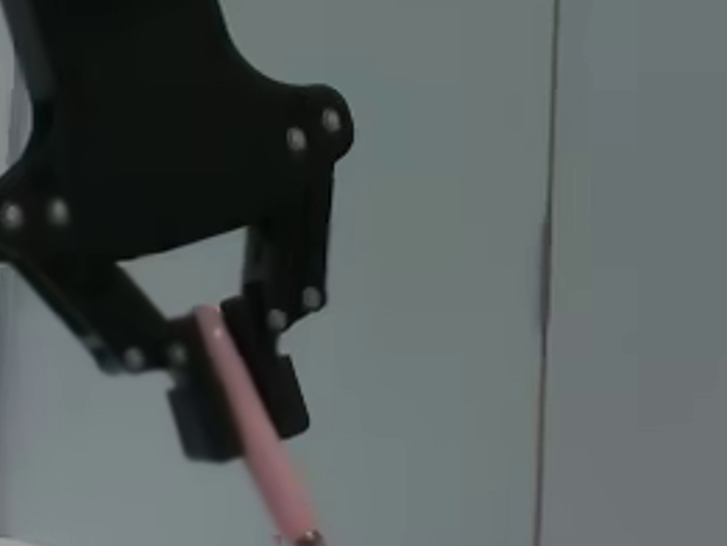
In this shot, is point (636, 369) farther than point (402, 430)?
No

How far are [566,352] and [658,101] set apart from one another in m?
0.112

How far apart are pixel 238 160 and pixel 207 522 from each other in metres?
0.548

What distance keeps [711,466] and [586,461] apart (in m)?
0.060

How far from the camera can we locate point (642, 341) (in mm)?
689

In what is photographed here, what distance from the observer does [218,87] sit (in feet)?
1.126

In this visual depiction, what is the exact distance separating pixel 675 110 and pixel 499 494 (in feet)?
0.598

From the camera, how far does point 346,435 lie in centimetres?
80.4

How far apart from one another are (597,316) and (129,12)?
1.318 ft

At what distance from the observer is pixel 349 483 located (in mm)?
801

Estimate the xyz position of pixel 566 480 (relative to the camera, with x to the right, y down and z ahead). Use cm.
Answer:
(8.4, 8.6, 71.4)

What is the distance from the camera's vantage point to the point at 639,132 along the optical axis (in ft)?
2.274

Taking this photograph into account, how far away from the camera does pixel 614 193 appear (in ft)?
2.301

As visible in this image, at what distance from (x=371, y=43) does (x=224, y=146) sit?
1.535 ft

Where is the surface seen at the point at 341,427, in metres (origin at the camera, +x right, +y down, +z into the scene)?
(-0.011, 0.073, 0.807)

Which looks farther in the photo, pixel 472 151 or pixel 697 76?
pixel 472 151

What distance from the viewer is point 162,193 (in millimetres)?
339

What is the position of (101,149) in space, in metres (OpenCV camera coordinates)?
(-0.052, -0.025, 0.334)

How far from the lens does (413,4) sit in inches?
30.90

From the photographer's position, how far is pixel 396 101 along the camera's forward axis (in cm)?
78.9
